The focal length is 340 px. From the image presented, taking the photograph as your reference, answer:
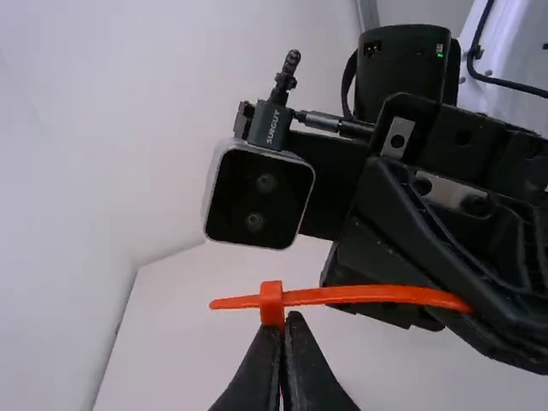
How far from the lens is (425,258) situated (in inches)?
3.66

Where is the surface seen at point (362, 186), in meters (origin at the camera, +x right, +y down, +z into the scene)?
(0.033, -0.009, 0.136)

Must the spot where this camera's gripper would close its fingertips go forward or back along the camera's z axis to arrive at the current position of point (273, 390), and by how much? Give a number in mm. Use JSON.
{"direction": "back", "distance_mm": 35}

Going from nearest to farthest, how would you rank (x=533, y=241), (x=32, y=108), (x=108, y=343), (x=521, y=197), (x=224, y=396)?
(x=224, y=396) → (x=533, y=241) → (x=521, y=197) → (x=108, y=343) → (x=32, y=108)

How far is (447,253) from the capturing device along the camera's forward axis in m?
0.087

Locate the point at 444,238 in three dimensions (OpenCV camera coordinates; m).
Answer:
(0.047, 0.008, 0.095)

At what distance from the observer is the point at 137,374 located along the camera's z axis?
0.594m

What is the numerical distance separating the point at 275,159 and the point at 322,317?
49.5 centimetres

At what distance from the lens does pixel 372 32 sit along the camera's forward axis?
0.686 feet

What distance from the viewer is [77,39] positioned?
2.360 feet

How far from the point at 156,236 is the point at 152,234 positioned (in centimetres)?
1.2

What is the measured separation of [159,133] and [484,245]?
83.1cm

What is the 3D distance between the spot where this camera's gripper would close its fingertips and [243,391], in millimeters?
39

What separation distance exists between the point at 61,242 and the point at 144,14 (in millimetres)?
519

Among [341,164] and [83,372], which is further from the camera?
[83,372]

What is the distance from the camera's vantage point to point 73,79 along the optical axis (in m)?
0.746

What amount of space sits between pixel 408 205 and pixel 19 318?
61.2cm

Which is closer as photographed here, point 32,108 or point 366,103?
point 366,103

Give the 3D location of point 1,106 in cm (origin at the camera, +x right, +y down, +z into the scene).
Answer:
(-55.0, -20.1, 65.0)

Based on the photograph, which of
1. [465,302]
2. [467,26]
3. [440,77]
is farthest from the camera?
[467,26]

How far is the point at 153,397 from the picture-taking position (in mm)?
539

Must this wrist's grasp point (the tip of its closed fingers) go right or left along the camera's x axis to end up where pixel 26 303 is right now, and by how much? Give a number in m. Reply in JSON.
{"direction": "left", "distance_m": 0.405}

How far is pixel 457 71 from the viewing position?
0.223 m

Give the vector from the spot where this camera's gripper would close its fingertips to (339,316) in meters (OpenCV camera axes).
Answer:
(0.099, 0.149, 0.475)

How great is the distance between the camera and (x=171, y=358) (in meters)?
0.604

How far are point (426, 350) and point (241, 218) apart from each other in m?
0.440

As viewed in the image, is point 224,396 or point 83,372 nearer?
point 224,396
